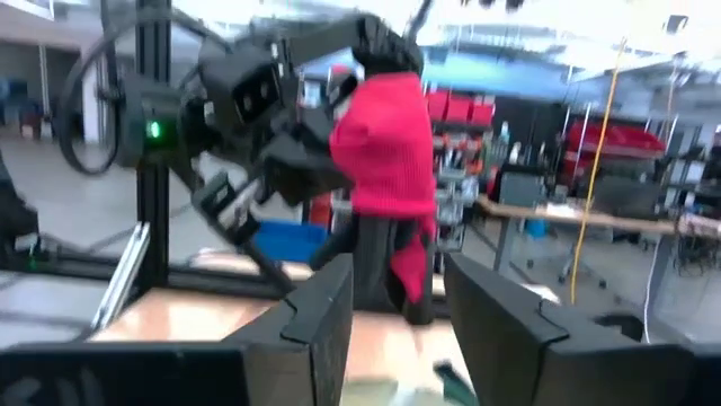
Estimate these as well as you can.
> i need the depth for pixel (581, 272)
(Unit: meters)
around 3.411 meters
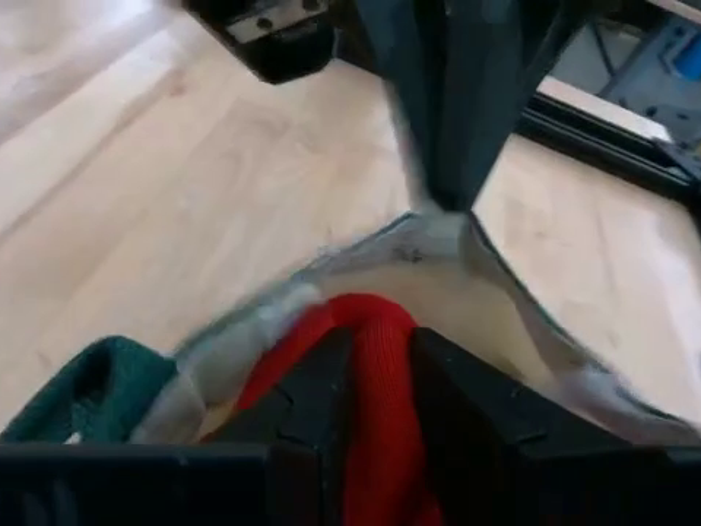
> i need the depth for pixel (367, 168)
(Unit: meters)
around 0.273 meters
